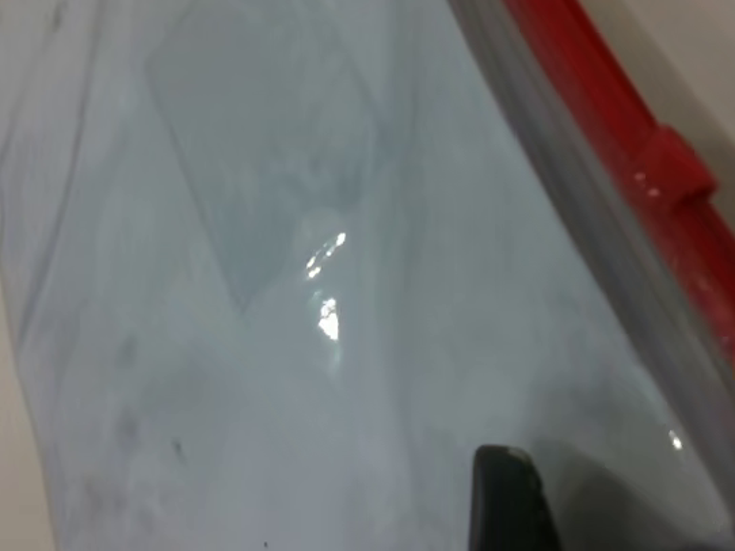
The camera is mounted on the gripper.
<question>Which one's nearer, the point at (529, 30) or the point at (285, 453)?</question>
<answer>the point at (529, 30)</answer>
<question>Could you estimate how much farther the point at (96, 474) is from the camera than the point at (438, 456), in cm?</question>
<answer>around 9.5 centimetres</answer>
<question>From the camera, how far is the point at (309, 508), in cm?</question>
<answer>around 20.1 centimetres</answer>
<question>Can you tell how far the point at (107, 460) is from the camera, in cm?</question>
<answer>around 26.6 centimetres</answer>
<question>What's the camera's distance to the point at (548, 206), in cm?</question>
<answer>around 15.9 centimetres</answer>
